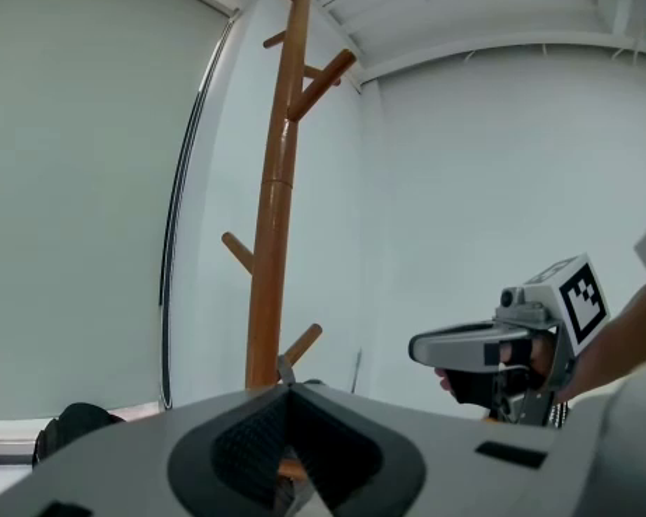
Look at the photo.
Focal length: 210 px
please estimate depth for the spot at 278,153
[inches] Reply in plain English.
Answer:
I'd estimate 7.7 inches.
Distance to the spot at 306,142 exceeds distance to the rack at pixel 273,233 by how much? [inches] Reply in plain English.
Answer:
The spot at 306,142 sits 25.3 inches further back.
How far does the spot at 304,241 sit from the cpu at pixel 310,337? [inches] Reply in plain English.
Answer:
I'd need a view that shows the cpu, and this one doesn't.
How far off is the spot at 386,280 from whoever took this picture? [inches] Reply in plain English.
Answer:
The camera is 44.2 inches from the spot at 386,280.
